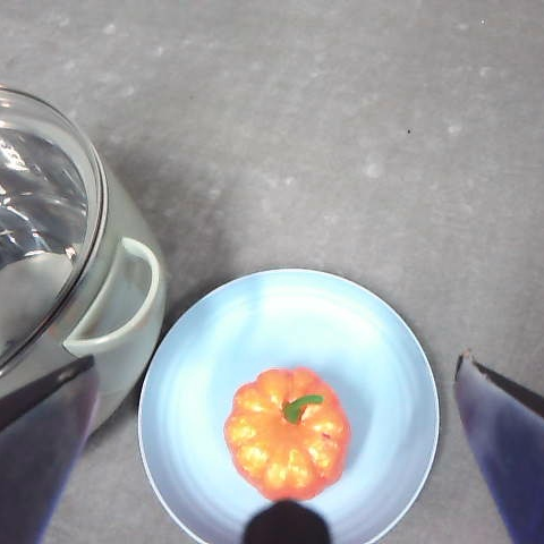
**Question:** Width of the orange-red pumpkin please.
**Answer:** around 2.8 inches

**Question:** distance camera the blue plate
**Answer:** around 15.0 inches

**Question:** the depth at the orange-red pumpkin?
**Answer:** around 11.8 inches

